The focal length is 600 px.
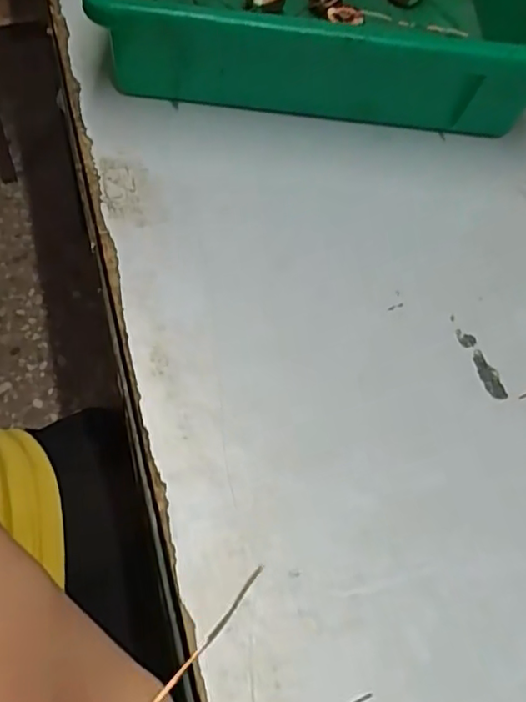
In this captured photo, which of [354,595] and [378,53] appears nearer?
[354,595]

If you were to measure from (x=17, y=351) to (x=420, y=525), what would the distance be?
89.9 centimetres

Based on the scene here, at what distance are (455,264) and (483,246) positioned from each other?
20mm

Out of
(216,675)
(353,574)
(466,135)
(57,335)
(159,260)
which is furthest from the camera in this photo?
(57,335)

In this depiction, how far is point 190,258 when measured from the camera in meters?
0.270

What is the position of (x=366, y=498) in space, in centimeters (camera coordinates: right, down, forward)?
(3.8, 5.5, 23.7)

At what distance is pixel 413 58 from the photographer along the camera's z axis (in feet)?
0.907

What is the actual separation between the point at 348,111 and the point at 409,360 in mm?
144

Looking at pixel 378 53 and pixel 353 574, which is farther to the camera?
pixel 378 53

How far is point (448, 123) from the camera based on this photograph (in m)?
0.323

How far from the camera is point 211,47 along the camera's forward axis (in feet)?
0.911

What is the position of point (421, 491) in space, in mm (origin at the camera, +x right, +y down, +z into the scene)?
(59, 53, 242)

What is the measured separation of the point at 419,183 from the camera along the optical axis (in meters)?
0.305

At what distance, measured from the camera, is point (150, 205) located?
0.280m

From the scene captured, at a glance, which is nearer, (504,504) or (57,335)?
(504,504)

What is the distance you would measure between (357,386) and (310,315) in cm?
3.7

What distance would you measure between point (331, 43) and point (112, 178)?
0.398 feet

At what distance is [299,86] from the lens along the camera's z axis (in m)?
0.303

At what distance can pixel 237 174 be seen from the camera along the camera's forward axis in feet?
0.958

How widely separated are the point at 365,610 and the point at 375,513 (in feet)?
0.109

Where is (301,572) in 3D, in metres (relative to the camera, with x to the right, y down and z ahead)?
(0.013, 0.077, 0.221)

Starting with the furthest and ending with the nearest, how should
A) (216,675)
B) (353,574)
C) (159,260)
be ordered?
(159,260) > (353,574) > (216,675)

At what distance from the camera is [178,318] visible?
0.851 feet
